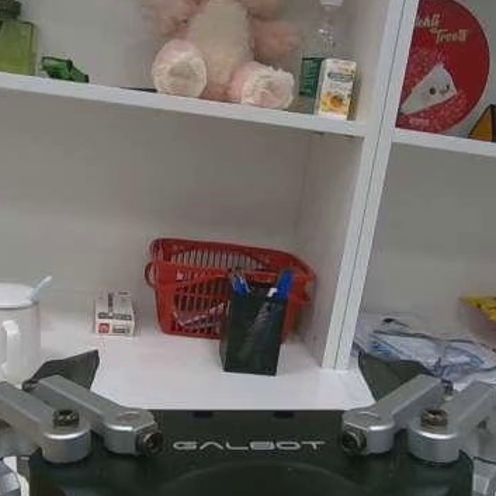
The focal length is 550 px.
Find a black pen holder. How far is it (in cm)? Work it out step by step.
Location: (255, 322)
Edges: (222, 325), (281, 335)
Size in the image = sqrt((281 - 222)^2 + (335 - 325)^2) = 60 px
True size ≈ 7.9 cm
Depth = focal length * true size / size in the image = 550 * 7.9 / 60 = 72.4 cm
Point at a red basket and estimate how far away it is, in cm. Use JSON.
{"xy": [186, 273], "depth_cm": 78.7}
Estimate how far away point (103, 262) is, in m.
0.959
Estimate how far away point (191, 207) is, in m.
0.956
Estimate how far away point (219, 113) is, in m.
0.685
